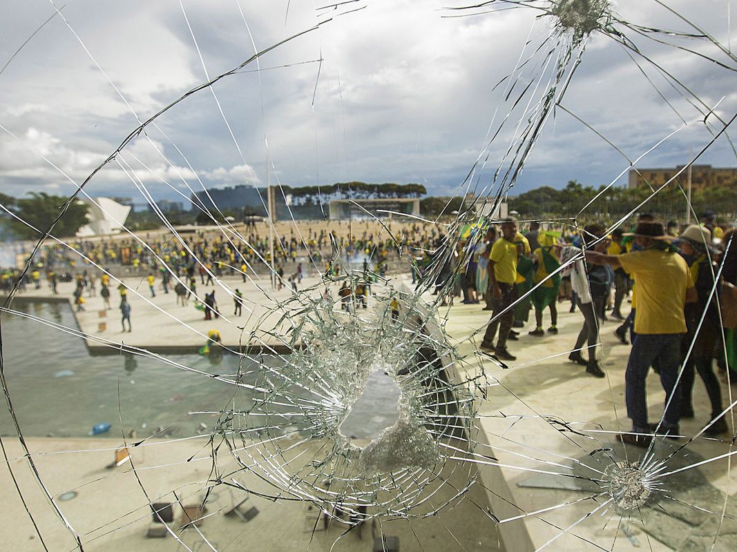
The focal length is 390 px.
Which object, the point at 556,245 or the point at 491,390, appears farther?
the point at 556,245

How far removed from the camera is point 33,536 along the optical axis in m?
2.92

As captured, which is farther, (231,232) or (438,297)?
(231,232)

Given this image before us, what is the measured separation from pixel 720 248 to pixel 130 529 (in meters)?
4.95

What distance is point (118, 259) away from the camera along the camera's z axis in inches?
154

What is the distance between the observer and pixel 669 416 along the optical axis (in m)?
2.30

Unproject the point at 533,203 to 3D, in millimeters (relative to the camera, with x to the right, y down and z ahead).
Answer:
(838, -365, 1950)

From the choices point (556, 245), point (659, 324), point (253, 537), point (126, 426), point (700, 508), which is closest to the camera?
point (700, 508)

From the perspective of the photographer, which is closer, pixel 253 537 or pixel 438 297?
pixel 438 297

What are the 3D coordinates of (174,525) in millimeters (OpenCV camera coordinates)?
(-1463, 1890, 2977)

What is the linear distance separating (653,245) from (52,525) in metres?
4.57

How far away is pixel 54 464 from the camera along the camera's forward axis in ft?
12.4

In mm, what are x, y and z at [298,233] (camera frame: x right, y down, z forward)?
(-403, -246, 2261)

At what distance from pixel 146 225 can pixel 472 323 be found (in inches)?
124

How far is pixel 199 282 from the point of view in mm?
5984

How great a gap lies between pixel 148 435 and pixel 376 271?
184 inches

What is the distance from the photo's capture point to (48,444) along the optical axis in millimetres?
4550

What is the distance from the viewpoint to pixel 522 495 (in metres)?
1.91

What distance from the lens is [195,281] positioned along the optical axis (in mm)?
5141

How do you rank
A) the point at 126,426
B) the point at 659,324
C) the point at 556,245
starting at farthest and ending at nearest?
1. the point at 126,426
2. the point at 556,245
3. the point at 659,324

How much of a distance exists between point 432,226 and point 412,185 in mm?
242

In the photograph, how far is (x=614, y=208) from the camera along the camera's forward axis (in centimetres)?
195

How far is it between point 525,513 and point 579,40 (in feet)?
6.94
